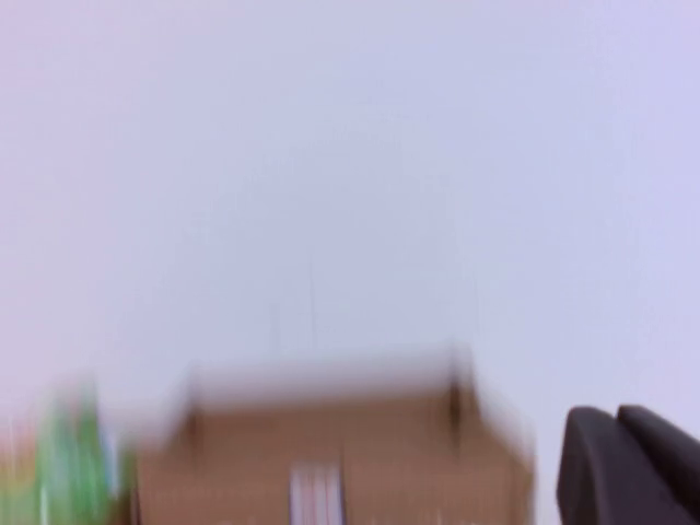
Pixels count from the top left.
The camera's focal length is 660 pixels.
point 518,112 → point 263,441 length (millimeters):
391
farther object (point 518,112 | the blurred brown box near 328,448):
point 518,112
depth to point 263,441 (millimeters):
477
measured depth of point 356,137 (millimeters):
643
